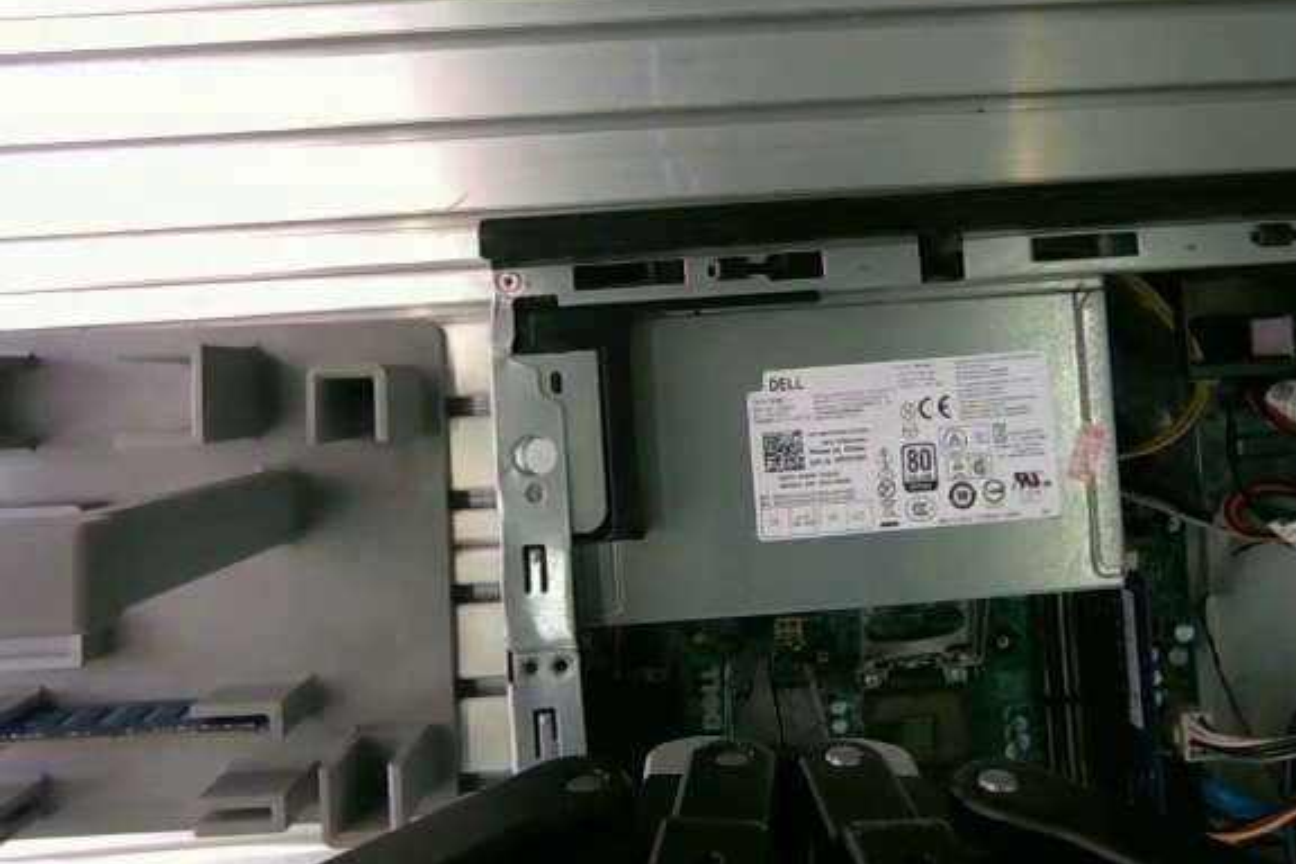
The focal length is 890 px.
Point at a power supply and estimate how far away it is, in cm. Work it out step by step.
Location: (878, 442)
Edge pixels: (638, 459), (1109, 425)
Span in the image = sqrt((1109 - 638)^2 + (459 - 425)^2) = 472 px
Real span: about 12.0 cm
Depth = focal length * real span / span in the image = 890 * 12.0 / 472 = 22.6 cm
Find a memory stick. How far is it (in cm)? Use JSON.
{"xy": [91, 712], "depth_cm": 35.9}
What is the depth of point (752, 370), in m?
0.225
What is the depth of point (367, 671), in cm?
37.0
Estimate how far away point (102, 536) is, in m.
0.241
